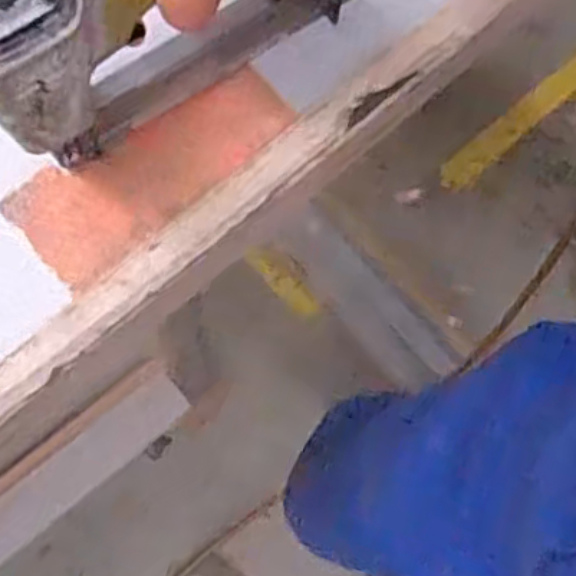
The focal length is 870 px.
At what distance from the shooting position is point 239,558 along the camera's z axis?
4.166 feet

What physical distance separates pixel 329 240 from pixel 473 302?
25.5cm

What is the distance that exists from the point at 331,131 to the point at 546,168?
3.568 ft

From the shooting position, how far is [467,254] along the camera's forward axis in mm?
1455

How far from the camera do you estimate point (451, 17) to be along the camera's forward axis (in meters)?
0.561

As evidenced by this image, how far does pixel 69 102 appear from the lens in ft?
1.348

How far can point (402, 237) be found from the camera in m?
1.445

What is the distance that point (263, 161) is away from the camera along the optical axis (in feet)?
1.726

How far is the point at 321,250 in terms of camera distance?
141.5 centimetres

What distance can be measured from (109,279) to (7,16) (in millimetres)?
178

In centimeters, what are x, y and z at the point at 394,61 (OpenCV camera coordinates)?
(6.5, -14.0, 55.3)

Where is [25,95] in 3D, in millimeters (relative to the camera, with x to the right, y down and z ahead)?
(-117, -85, 386)

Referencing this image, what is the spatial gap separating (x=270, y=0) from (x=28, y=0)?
0.182m

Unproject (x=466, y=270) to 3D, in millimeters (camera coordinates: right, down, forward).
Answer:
(289, -26, 1449)

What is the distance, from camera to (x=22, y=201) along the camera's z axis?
0.504 meters

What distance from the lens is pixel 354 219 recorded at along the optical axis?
4.699ft
